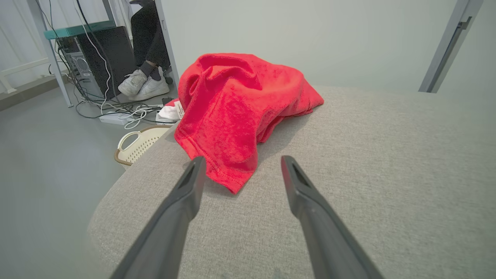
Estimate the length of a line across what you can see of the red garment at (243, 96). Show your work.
Actual size ≈ 17.3 cm
Endpoints: (188, 154), (275, 64)
Size in the image = √((275 - 188)² + (154 - 64)²) = 125 px
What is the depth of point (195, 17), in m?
0.60
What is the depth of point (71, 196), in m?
0.65
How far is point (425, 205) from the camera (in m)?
0.18
